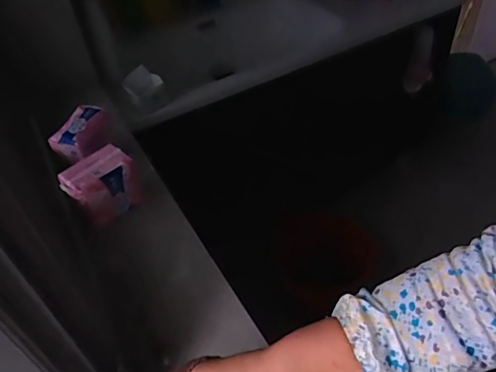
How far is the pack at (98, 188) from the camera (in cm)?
67.7
